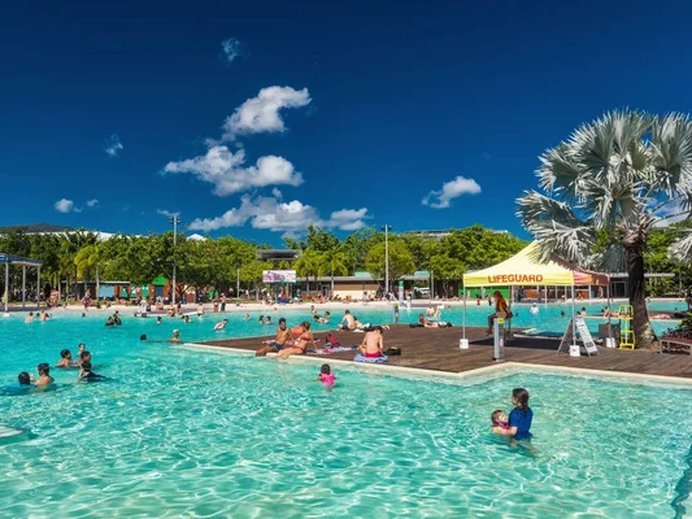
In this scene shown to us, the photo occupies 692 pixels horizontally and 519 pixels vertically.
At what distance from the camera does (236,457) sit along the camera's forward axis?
7.38 m

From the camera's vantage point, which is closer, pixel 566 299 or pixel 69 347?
pixel 69 347

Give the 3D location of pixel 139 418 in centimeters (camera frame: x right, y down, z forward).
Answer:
(-365, 282, 953)

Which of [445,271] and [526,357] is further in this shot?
[445,271]

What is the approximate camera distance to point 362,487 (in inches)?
250

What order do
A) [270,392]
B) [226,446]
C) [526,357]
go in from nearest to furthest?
[226,446]
[270,392]
[526,357]

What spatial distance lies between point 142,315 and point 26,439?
108 ft

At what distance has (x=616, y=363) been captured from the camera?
43.3 feet

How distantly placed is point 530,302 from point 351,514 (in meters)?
60.1

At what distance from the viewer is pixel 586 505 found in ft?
18.7

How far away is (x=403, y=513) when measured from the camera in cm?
566

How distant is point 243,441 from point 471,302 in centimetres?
5351

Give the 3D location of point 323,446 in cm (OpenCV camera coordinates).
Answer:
(-32, 273, 783)

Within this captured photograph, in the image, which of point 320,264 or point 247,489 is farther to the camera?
point 320,264

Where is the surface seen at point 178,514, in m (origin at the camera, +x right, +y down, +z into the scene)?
(-1.74, 2.65, 5.58)

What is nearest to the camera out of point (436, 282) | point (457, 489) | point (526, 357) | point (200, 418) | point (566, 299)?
point (457, 489)

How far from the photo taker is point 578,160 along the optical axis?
1544cm

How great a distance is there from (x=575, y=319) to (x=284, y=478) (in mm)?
11314

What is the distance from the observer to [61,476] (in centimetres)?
666

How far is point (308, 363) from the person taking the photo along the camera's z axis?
15.0 metres

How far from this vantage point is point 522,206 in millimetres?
16929

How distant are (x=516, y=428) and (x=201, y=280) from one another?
5278 cm

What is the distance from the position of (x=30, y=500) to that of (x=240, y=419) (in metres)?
3.81
